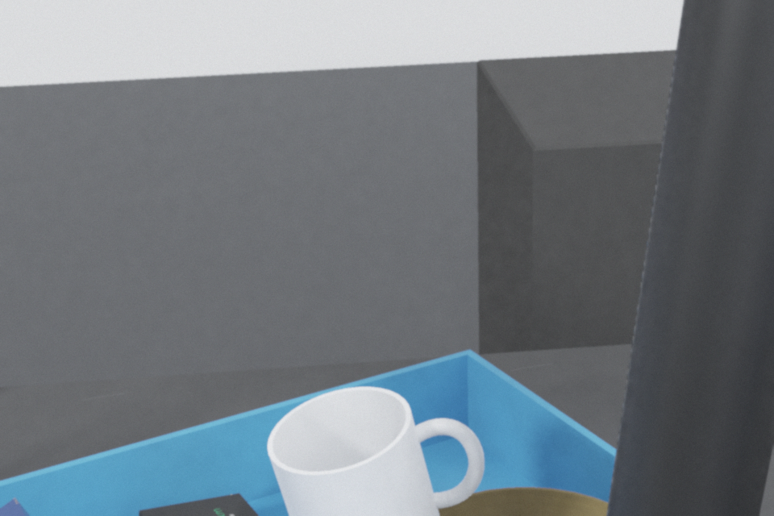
At what distance from the camera does the mug at (353,440) appear in inches?

About 34 inches.

Need depth of the spot at pixel (116,131) from the camera. (Unit: inches)

About 174 inches.

Please tell me whether the spot at pixel (672,489) or the spot at pixel (75,454) is farther from the camera.

The spot at pixel (75,454).

Measure how much further back the spot at pixel (472,182) is relative to the spot at pixel (150,474). (Unit: inches)

About 112 inches.

Quick one: depth of the spot at pixel (372,469) in inches?

About 31 inches.

distance camera the spot at pixel (181,351)
(Unit: inches)

About 112 inches.

Distance of the spot at pixel (472,182) relative to the mug at (353,440) in inches?

About 117 inches.

